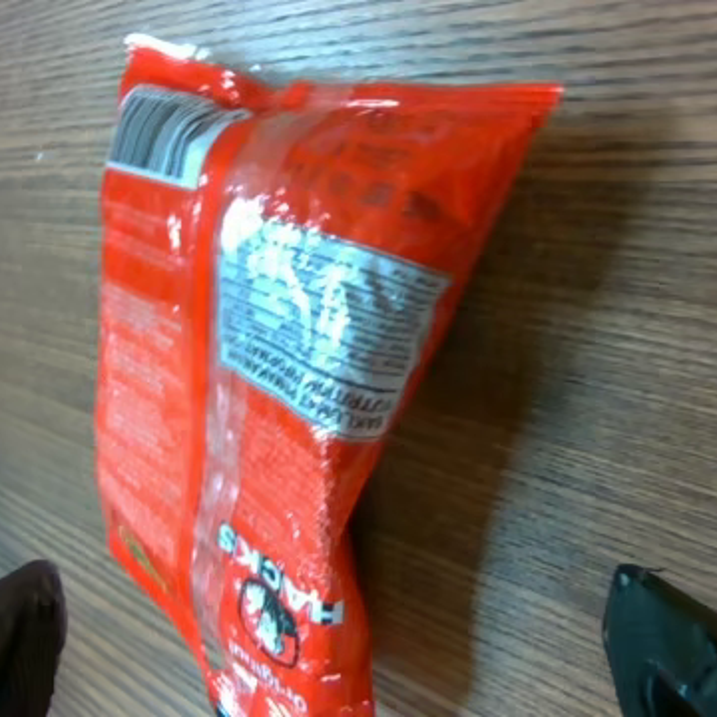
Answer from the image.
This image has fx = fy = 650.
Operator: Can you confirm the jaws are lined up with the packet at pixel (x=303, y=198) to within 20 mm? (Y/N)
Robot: N
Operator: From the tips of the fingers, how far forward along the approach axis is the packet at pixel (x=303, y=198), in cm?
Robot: 3.2
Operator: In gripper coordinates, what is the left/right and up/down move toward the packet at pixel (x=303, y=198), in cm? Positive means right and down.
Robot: -0.5, -5.1
